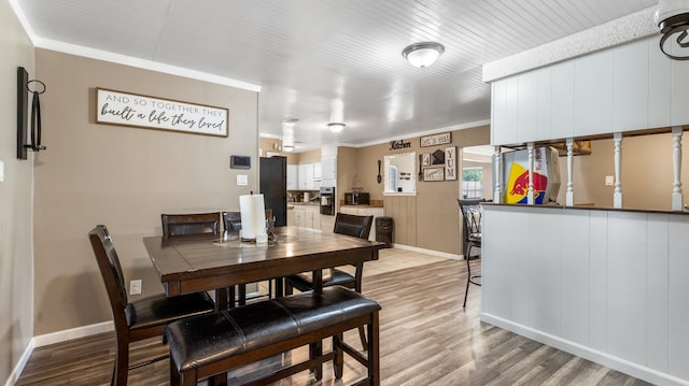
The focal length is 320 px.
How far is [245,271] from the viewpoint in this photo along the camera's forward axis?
1.45 m

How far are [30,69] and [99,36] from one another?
54 cm

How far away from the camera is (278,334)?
142cm

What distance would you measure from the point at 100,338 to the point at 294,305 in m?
2.04

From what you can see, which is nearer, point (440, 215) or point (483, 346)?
point (483, 346)

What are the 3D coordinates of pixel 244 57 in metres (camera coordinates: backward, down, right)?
(-2.85, -1.20, -0.88)

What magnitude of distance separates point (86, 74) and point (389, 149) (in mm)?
5407

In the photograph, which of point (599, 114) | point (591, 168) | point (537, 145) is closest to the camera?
point (599, 114)

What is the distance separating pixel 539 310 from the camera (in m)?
2.57

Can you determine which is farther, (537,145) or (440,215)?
(440,215)

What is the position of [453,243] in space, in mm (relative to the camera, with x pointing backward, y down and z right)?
(-5715, 902, 1949)

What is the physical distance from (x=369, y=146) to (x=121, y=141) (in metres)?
5.47

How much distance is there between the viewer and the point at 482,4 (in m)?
2.07

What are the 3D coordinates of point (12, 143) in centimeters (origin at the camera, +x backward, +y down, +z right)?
(-200, -31, -207)

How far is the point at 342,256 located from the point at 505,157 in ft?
6.47

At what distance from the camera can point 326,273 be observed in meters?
2.56

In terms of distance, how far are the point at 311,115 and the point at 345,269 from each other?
247 centimetres

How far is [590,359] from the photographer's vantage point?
227 centimetres

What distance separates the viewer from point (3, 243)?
183 centimetres

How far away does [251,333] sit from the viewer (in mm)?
1374

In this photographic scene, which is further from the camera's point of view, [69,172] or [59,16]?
[69,172]

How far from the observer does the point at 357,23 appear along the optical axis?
2283 mm

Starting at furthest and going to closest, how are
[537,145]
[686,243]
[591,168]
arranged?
[591,168], [537,145], [686,243]
